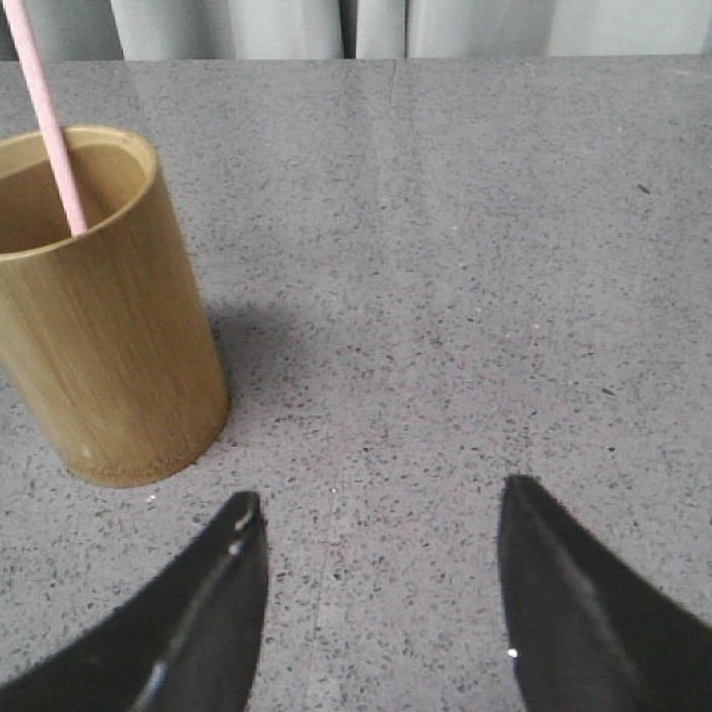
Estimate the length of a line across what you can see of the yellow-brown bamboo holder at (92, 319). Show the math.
Real size ≈ 14.6 cm
Opposite edges: (6, 139), (197, 455)
Size in pixels = √((197 - 6)² + (455 - 139)²) = 369 px
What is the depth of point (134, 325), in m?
0.26
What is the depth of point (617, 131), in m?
0.51
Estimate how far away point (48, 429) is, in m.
0.30
